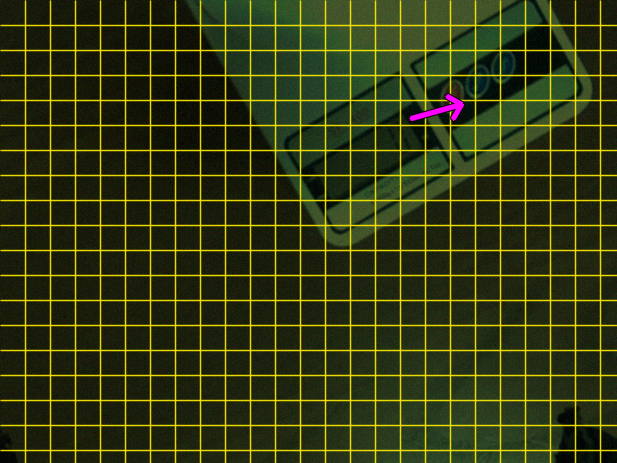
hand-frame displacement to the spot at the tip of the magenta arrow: 3 in to the right, 1 in up, 8 in forward
